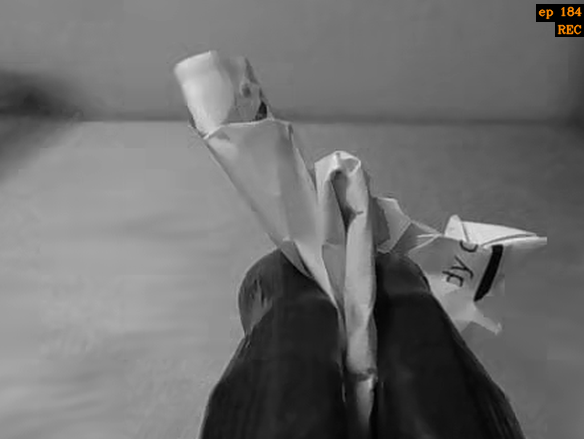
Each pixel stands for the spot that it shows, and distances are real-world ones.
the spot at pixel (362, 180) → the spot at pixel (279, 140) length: 1.5 centimeters
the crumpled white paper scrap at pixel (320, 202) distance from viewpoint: 8.0 centimeters
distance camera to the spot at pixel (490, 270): 9.9 centimeters
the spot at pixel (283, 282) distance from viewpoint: 7.6 centimeters
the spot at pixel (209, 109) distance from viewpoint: 9.1 centimeters
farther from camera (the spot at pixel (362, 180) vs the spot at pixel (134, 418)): the spot at pixel (134, 418)
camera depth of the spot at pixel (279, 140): 8.5 centimeters
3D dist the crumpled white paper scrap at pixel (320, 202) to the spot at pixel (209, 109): 2.6 centimeters
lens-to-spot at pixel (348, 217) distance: 7.9 centimeters
